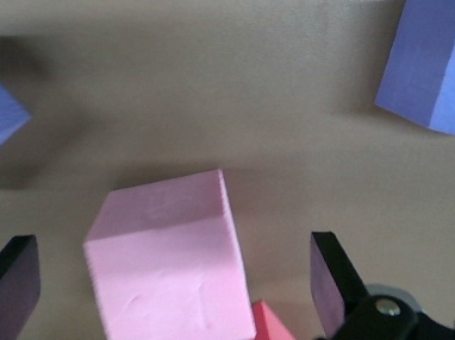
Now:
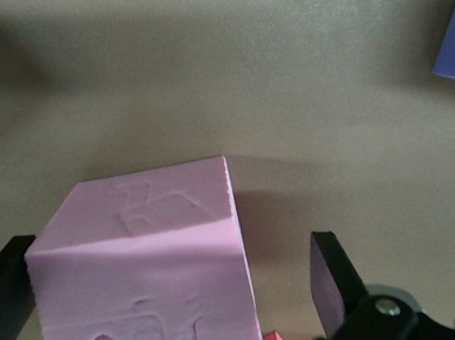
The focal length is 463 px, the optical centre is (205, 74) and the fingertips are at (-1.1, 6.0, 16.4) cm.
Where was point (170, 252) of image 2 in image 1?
[183, 240]
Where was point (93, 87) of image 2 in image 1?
[120, 117]
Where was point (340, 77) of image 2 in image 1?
[305, 108]
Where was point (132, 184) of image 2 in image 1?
[152, 192]
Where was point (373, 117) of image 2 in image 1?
[331, 137]
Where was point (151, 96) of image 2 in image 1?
[165, 125]
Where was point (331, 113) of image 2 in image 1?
[300, 134]
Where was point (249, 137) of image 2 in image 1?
[238, 154]
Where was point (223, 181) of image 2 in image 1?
[219, 188]
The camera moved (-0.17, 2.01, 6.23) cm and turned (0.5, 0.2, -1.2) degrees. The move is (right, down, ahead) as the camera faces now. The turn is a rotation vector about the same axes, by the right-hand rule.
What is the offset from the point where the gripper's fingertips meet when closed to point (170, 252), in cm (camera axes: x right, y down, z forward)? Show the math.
In image 1: (183, 240)
Lens distortion: small
Corrected for the turn = (183, 240) rotated by (-0.5, -0.2, 1.2) degrees = (178, 244)
Disparity in x = 178 − 170 = 8 px, too small to triangulate
Depth by eye ≈ 12.9 cm
Right of the camera = (x − centre x) × depth ÷ focal length = (170 − 205) × 12.9 ÷ 463 = -1.0 cm
Down from the camera = (y − centre y) × depth ÷ focal length = (252 − 74) × 12.9 ÷ 463 = 5.0 cm
From the fingertips = (right, down, depth) − fingertips = (-1.0, 5.0, 12.9) − (-1.1, 6.0, 16.4) = (0.1, -1.0, -3.5) cm
Would the fingertips close on that exact spot? maybe
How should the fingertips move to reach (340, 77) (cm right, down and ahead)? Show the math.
In image 1: (305, 108)
Lens distortion: small
Corrected for the turn = (305, 108) rotated by (-0.5, -0.2, 1.2) degrees = (303, 114)
Disparity in x = 303 − 340 = -37 px
Pixels from centre = 303 − 205 = 98 px
Depth = (focal length × move right − pixels from centre × move ahead) ÷ disparity = (463 × (-0.17) − 98 × 6.23) ÷ (-37) = (-78.71 − 610.54) ÷ (-37) = -689.25 ÷ (-37) = 18.6 cm
Right of the camera = (x − centre x) × depth ÷ focal length = (340 − 205) × 18.6 ÷ 463 = 5.4 cm
Down from the camera = (y − centre y) × depth ÷ focal length = (77 − 74) × 18.6 ÷ 463 = 0.1 cm
From the fingertips = (right, down, depth) − fingertips = (5.4, 0.1, 18.6) − (-1.1, 6.0, 16.4) = (6.5, -5.9, 2.2) cm
Would the fingertips close on that exact spot? no
